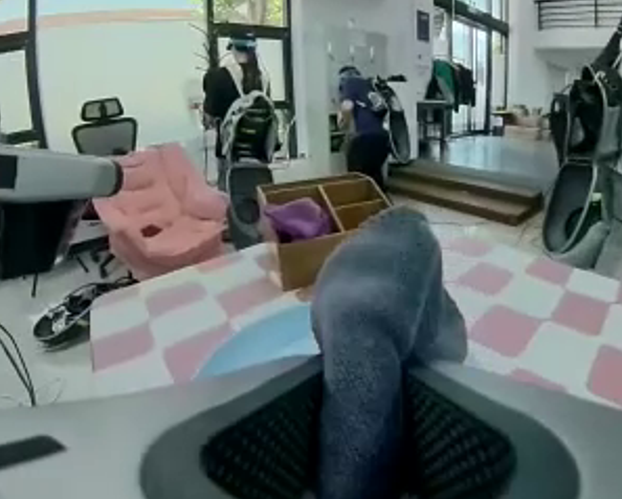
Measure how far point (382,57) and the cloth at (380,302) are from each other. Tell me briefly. About 150.1 inches.
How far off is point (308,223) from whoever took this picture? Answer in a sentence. It's 17.1 inches away.
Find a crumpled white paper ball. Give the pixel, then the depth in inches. I can't tell, because I don't see any crumpled white paper ball.
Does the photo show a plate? yep
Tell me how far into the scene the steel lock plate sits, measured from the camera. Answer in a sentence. The camera can't see the steel lock plate from here.
